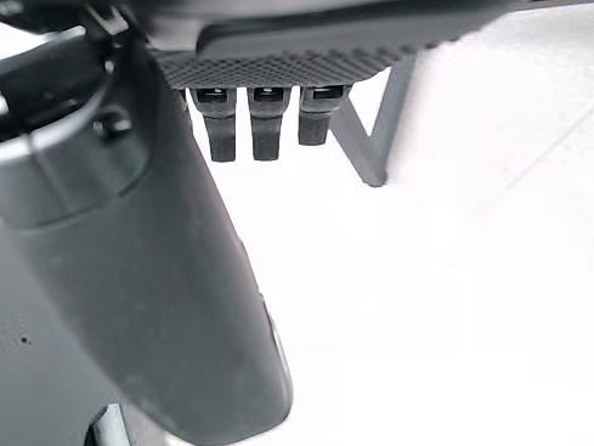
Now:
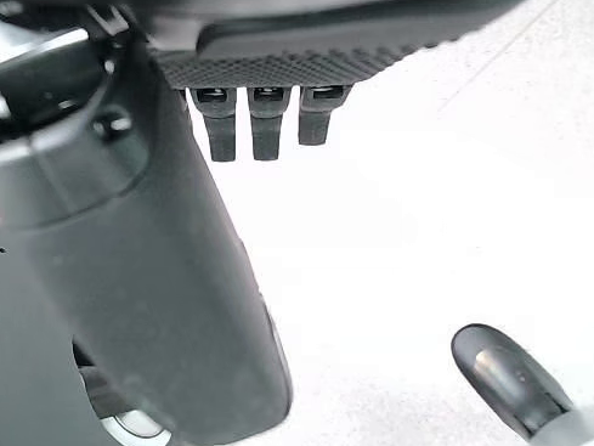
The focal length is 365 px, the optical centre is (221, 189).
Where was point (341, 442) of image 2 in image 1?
out of view
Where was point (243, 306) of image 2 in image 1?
on the gripper
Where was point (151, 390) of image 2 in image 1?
on the gripper
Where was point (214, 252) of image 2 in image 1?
on the gripper
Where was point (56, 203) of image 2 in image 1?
on the gripper
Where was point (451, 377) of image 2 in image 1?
out of view
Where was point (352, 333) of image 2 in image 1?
out of view
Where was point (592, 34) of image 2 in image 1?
out of view
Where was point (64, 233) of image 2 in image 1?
on the gripper
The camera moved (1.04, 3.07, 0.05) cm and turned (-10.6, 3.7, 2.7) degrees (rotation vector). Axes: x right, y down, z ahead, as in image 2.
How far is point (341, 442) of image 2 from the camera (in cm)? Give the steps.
In image 1: out of view, so can't triangulate
Depth by eye ≈ 44.3 cm
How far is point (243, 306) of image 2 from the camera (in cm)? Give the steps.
In image 1: it moves with the camera, so can't triangulate
Depth by eye ≈ 7.3 cm
